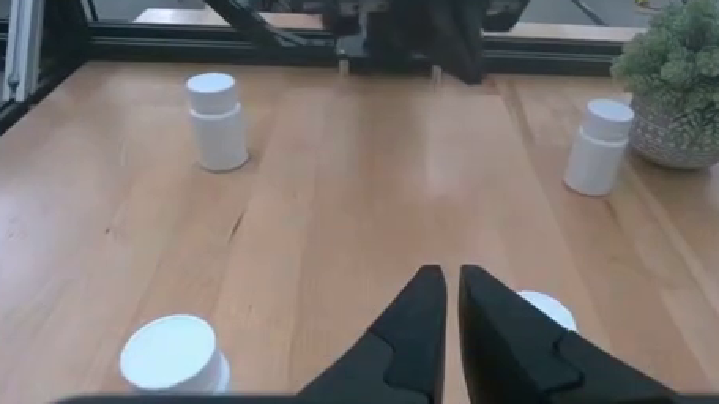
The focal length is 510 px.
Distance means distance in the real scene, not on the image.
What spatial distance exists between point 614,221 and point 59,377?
0.376 meters

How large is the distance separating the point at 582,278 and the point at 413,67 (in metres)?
0.350

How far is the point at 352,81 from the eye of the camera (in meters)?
0.584

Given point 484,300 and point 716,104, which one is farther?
point 716,104

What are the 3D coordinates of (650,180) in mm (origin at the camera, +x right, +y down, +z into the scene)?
(254, -19, 425)

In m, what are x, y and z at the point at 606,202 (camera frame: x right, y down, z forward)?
(0.201, 0.001, 0.400)

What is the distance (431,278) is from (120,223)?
337 mm

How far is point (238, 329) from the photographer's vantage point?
0.991 feet

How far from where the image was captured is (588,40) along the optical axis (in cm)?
64.6

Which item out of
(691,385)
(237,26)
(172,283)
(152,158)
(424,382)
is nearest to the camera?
(424,382)

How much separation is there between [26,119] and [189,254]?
0.272 m

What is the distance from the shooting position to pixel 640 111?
1.392ft

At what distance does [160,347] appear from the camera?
0.208m

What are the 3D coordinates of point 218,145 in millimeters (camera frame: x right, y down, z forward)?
(-111, -44, 418)

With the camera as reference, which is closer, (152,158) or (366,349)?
(366,349)

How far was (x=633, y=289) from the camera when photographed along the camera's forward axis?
32.3cm

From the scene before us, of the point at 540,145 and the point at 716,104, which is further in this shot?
the point at 540,145

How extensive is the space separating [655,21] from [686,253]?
0.665 ft

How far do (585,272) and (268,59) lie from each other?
0.432 meters

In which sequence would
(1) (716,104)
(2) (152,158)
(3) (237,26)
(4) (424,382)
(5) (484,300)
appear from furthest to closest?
(3) (237,26) → (2) (152,158) → (1) (716,104) → (5) (484,300) → (4) (424,382)

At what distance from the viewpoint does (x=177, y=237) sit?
36.6cm

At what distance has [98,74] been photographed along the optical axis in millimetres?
585

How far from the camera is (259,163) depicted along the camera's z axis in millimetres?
444
